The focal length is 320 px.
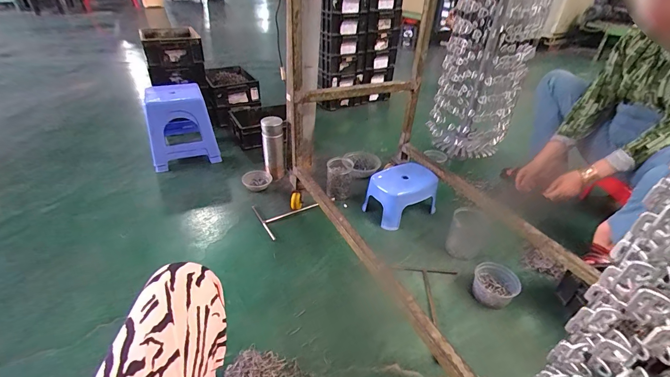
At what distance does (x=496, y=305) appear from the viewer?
88.1cm

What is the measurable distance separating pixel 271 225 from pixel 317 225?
0.526 ft

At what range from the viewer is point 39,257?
0.979 m

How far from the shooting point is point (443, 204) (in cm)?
127.7

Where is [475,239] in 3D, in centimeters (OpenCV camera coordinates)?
(45.2, 16.4, 104.3)

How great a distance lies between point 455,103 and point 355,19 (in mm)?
1179

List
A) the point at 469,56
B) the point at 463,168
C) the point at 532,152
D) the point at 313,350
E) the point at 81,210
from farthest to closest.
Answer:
1. the point at 463,168
2. the point at 532,152
3. the point at 81,210
4. the point at 469,56
5. the point at 313,350

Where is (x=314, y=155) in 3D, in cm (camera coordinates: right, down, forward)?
(-8.6, -14.2, 138.9)

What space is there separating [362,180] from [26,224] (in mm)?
1159

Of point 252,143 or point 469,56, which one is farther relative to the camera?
point 252,143

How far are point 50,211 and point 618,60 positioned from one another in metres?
2.030

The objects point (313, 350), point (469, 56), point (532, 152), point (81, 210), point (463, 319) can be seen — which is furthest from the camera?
point (532, 152)

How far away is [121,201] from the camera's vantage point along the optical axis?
3.788 feet

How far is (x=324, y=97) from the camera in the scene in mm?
1066

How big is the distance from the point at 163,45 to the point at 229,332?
1163mm

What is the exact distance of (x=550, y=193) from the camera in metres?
1.122

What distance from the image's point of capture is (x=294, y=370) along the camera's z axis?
721 mm

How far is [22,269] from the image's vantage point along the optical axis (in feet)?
3.073

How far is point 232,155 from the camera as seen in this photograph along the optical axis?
154.2 cm

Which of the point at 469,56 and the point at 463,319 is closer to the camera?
the point at 463,319

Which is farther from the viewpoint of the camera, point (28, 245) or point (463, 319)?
point (28, 245)

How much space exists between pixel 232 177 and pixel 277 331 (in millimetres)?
694

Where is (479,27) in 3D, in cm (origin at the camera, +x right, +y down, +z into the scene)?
(38.7, -43.1, 86.6)
